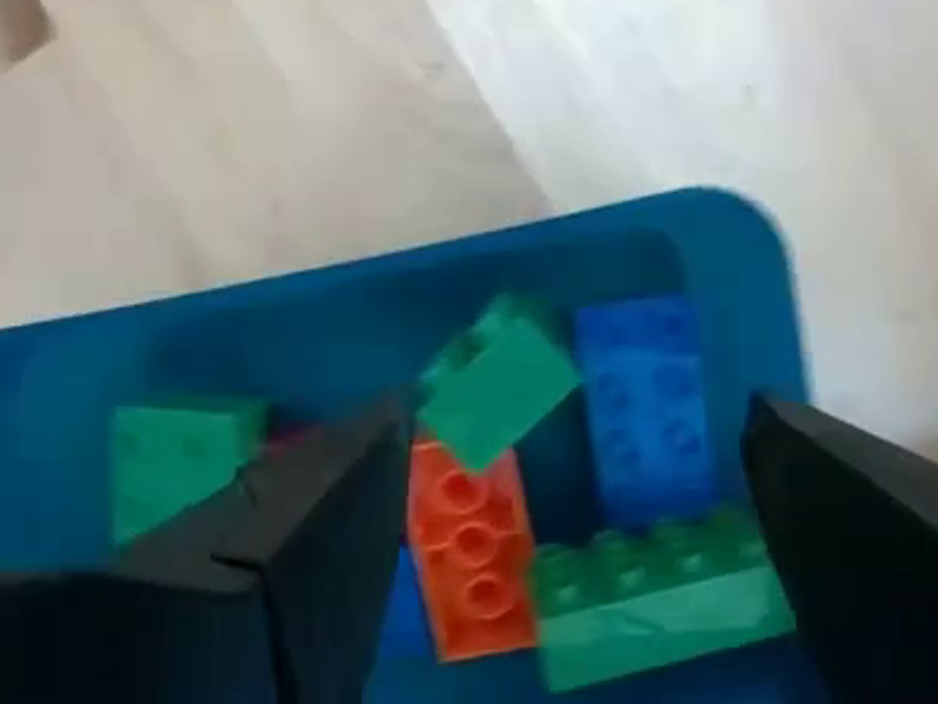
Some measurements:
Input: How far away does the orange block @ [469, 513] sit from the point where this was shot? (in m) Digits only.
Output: 0.207
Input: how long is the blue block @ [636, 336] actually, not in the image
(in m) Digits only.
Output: 0.058
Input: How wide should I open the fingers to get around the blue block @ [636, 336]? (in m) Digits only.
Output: 0.031
